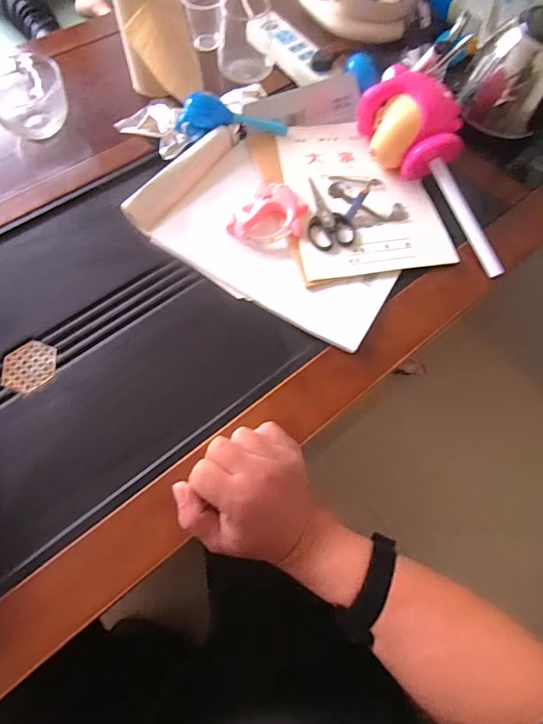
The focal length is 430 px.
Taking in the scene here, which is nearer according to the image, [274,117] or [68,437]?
[68,437]

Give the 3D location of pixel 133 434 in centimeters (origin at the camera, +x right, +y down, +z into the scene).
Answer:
(-14.2, 6.8, 46.0)

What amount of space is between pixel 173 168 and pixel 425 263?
1.120 feet

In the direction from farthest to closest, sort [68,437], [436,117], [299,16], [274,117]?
[299,16], [274,117], [436,117], [68,437]

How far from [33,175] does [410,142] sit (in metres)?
0.512

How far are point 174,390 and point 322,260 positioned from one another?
228 mm

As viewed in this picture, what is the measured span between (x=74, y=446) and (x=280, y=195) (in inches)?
14.50

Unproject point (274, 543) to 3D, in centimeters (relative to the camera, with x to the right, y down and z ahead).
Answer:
(0.2, 15.0, 40.4)

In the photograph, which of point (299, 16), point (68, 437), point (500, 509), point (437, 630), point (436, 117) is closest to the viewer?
point (437, 630)

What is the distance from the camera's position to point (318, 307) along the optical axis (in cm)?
49.1

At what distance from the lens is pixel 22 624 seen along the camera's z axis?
39.3 centimetres

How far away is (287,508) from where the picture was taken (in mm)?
408

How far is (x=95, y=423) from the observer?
45.8cm

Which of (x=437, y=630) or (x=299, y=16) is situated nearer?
(x=437, y=630)

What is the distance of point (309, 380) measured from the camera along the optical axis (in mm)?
466

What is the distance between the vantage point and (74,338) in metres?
0.487

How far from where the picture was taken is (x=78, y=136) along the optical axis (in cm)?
58.3

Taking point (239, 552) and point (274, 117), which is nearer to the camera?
point (239, 552)

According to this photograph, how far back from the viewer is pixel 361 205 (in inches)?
21.14

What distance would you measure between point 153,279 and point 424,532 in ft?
4.640

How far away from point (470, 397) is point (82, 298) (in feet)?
4.259

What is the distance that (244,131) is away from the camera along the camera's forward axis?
57.8cm

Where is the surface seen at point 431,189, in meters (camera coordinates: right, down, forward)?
(0.221, -0.242, 0.564)
